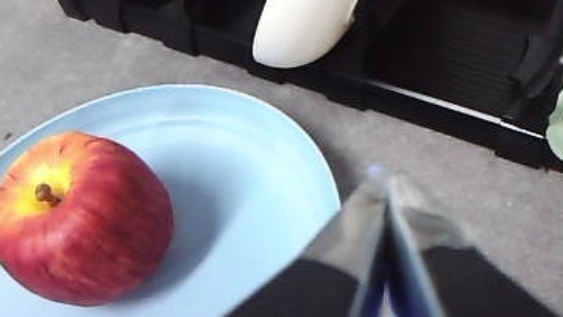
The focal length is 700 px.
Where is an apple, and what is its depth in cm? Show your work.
Location: (80, 227)
Endpoints: (17, 158), (141, 282)
Apparent size = sqrt((141 - 17)**2 + (282 - 158)**2) = 175 px
Physical size ~ 7.5 cm
Distance from the camera = focal length * physical size / apparent size = 700 * 7.5 / 175 = 30.0 cm
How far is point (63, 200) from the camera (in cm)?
28.7
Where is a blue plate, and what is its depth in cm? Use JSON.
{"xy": [248, 183], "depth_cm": 35.8}
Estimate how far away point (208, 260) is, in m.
0.334
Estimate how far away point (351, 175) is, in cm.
36.4
